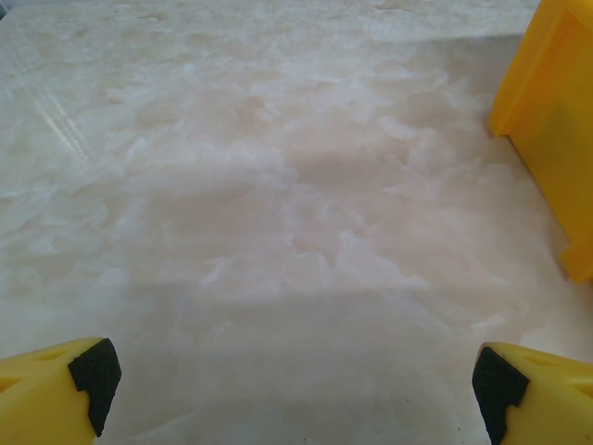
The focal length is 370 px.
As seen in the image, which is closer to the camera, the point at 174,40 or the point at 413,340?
the point at 413,340

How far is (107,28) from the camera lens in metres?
0.32

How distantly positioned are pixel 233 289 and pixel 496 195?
0.455 feet

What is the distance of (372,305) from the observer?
154 millimetres

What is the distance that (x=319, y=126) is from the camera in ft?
0.73

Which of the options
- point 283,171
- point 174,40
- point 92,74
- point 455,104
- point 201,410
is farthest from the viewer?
point 174,40

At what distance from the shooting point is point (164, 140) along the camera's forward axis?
22.5 cm

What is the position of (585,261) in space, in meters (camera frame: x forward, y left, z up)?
(0.144, -0.118, -0.015)

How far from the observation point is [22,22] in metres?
0.33

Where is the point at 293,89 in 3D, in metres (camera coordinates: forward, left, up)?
(0.247, -0.002, 0.092)

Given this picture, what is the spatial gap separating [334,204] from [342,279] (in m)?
0.04

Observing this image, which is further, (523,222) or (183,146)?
(183,146)

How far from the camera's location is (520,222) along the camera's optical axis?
0.17 metres

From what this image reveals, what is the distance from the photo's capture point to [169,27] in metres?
0.31

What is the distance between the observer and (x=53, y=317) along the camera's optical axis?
0.16 m

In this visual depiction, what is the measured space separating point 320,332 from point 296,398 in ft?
0.09

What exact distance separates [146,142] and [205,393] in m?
0.15

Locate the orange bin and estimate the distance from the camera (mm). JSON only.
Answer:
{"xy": [552, 140], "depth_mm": 169}
